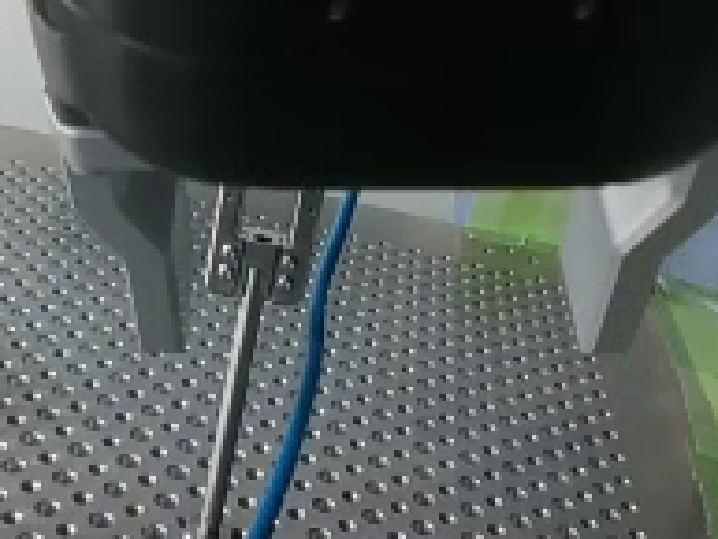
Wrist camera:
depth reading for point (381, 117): 9.1 cm
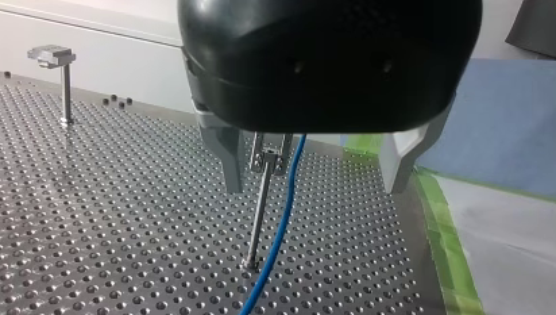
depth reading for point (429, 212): 58.9 cm
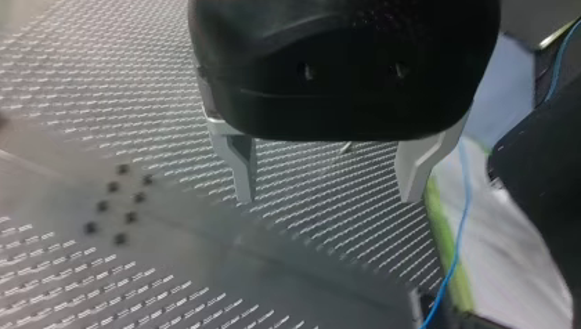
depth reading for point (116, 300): 38.9 cm
